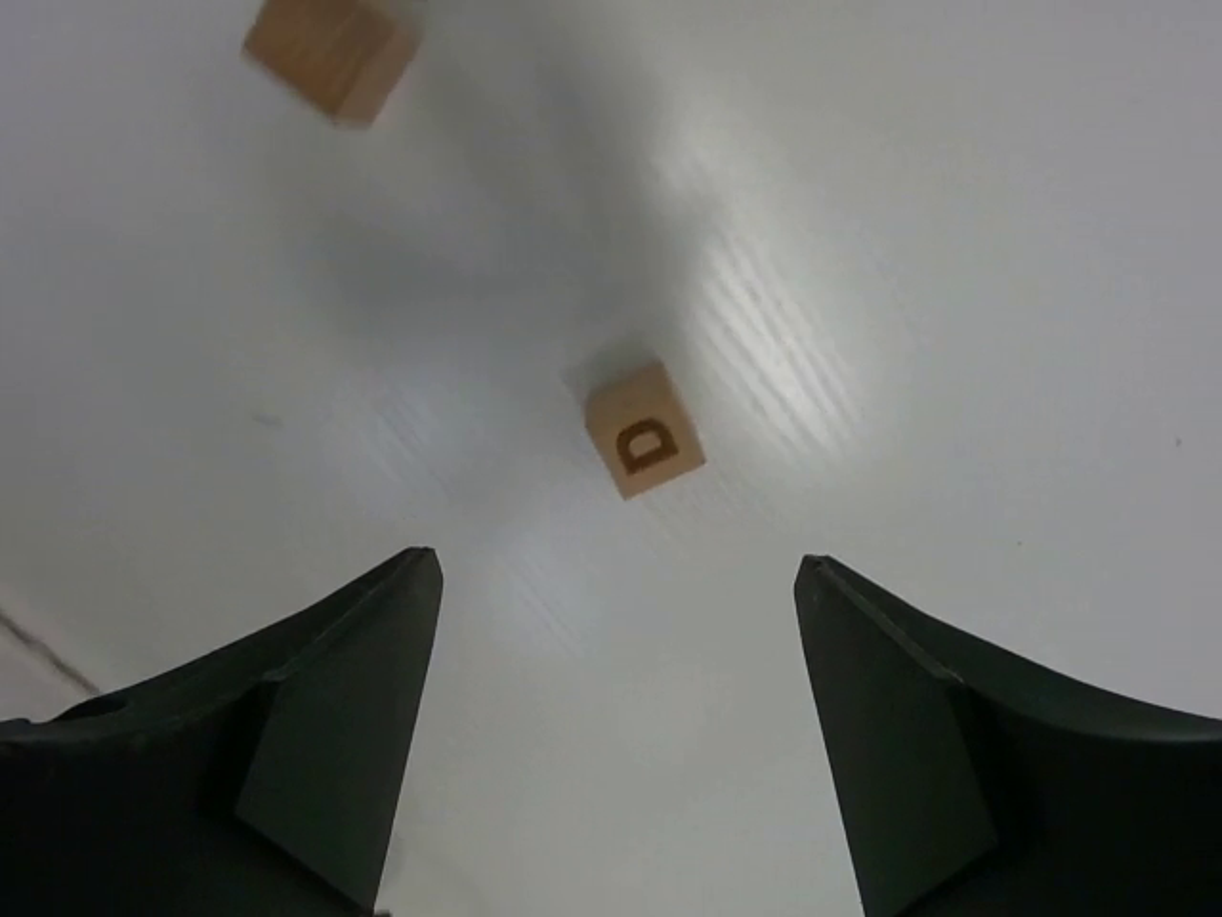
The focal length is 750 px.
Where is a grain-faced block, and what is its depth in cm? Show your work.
Location: (638, 421)
Edges: (619, 383), (667, 480)
Apparent span = √((667 - 619)² + (480 - 383)²) = 108 px
Real span ≈ 3.7 cm
Depth = focal length × real span / apparent span = 750 × 3.7 / 108 = 25.7 cm
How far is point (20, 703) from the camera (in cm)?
29.4
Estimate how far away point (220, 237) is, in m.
0.24
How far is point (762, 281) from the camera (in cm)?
24.8
